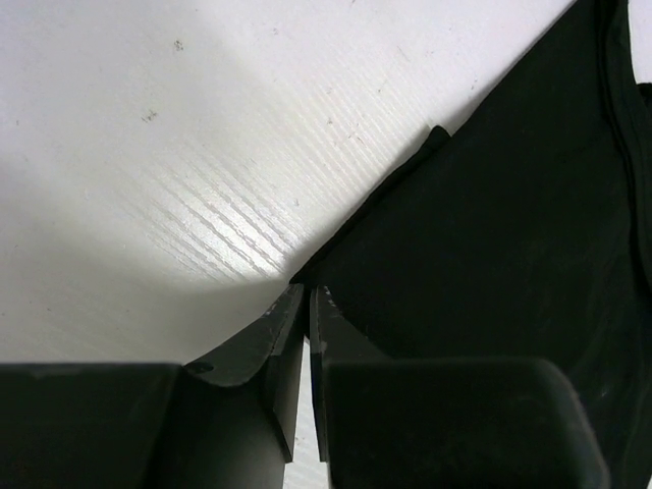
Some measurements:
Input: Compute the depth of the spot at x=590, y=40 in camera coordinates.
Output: around 25.3 cm
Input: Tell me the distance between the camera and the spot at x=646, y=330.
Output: around 33.4 cm
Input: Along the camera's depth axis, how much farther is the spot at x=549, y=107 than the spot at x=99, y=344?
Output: around 11.7 cm
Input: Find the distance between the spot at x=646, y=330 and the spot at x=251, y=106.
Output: around 37.9 cm
